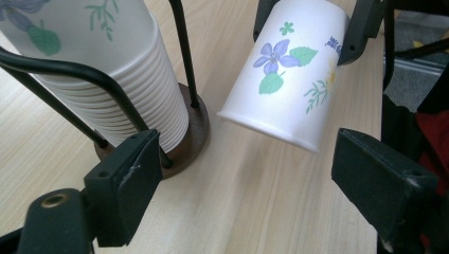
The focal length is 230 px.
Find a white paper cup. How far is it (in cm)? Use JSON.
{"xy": [277, 103], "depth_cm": 12.0}
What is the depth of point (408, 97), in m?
1.002
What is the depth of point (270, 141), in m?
0.221
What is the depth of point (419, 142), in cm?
27.4
